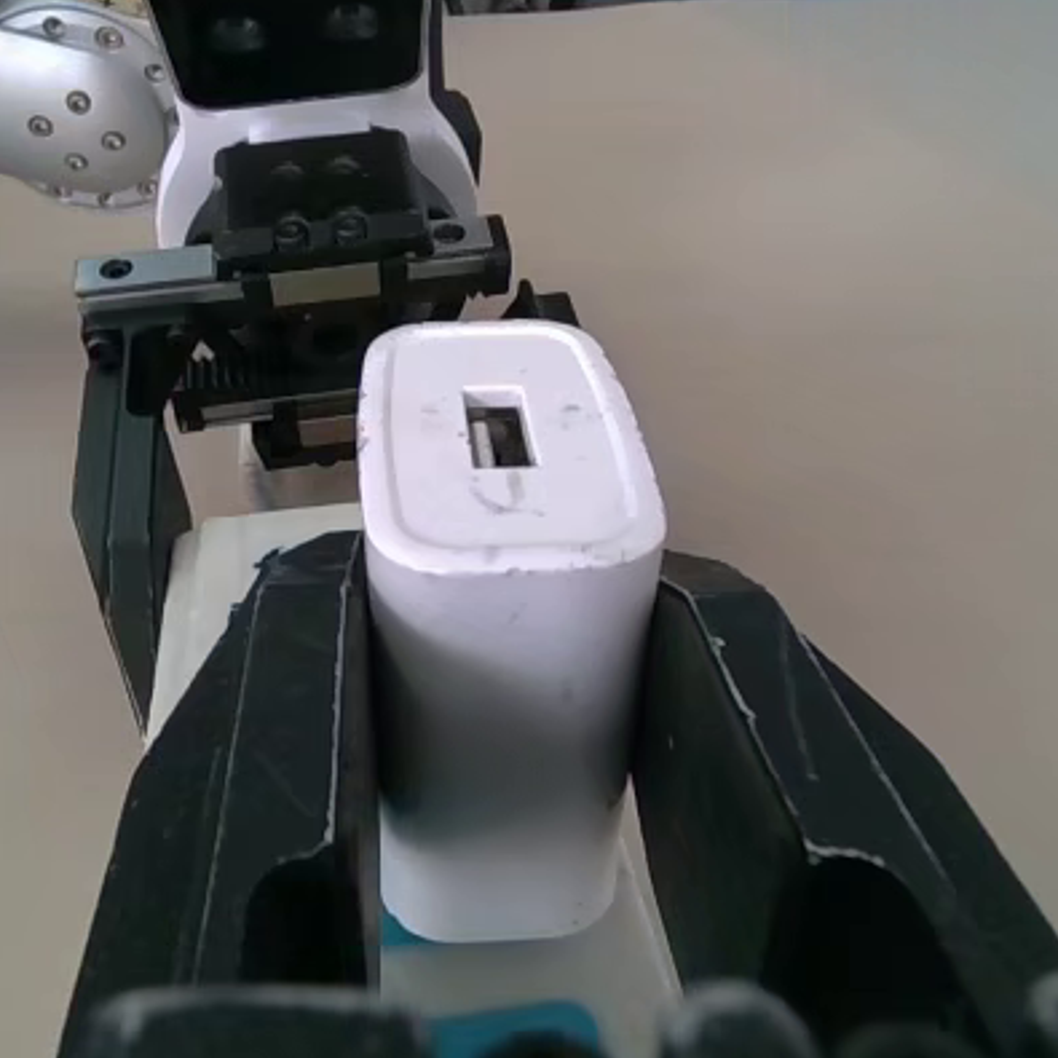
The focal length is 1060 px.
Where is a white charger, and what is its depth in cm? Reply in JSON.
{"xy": [502, 609], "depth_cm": 7.7}
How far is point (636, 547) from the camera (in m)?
0.077
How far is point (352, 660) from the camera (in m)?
0.072
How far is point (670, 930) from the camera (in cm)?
7.7
